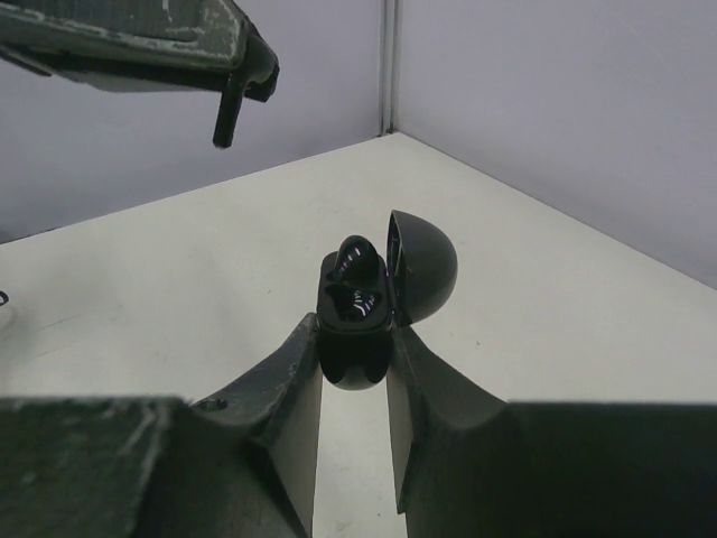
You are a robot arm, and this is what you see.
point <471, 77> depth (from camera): 71.8 cm
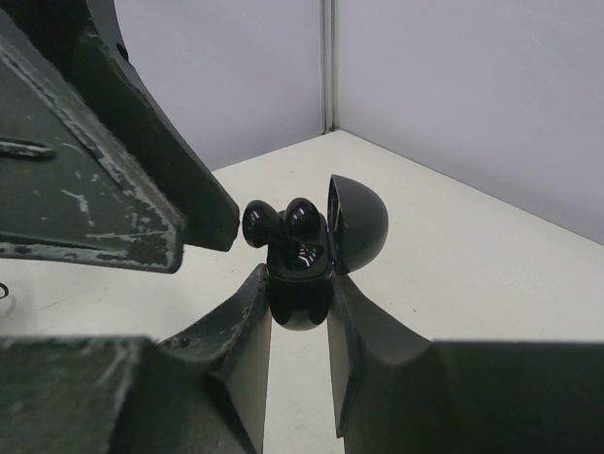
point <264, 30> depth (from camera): 76.1 cm
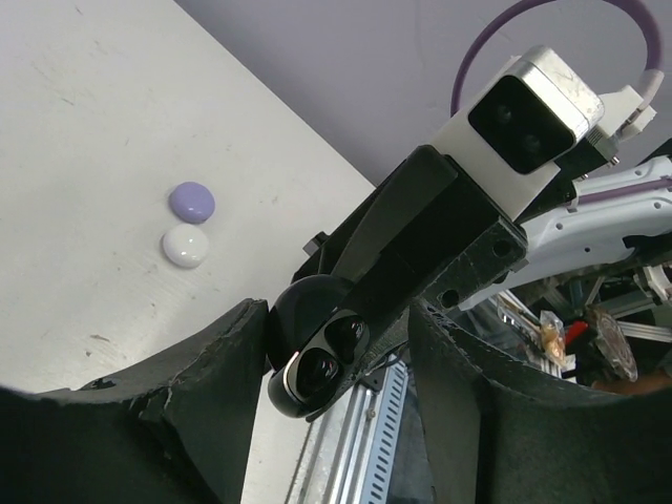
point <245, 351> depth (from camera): 11.5 cm
